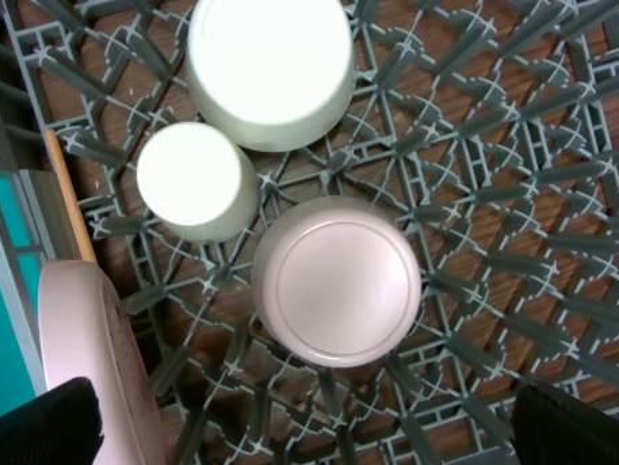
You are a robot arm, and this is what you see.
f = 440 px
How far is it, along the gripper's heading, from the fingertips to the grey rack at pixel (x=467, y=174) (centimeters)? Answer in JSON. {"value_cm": 26.7}
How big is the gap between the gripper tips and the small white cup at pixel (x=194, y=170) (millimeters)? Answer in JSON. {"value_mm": 173}
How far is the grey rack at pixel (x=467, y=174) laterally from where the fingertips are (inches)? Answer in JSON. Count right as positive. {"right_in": 5.0}
